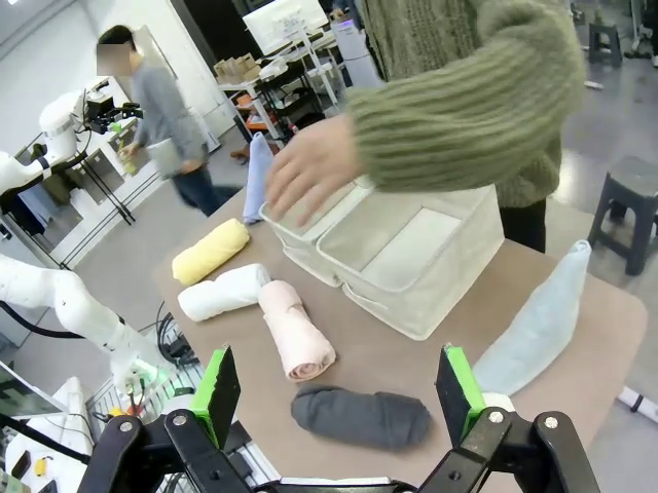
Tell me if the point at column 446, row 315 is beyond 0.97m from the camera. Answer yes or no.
no
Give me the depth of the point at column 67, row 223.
3.654m
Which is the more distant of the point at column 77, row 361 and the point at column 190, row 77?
the point at column 190, row 77
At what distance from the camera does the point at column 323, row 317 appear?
0.729m
